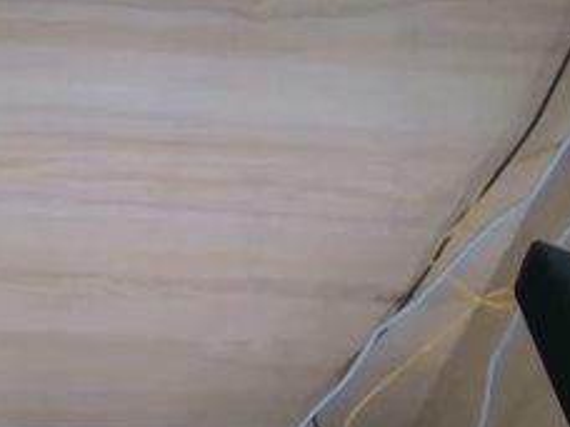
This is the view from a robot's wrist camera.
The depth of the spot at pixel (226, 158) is 85.1 cm.
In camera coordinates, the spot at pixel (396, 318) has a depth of 104.3 cm.
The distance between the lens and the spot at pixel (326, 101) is 83.0 cm.
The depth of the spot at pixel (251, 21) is 76.0 cm.
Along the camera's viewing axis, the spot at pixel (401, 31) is 79.8 cm out.
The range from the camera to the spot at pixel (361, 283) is 100.5 cm.
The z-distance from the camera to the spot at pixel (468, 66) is 83.5 cm.
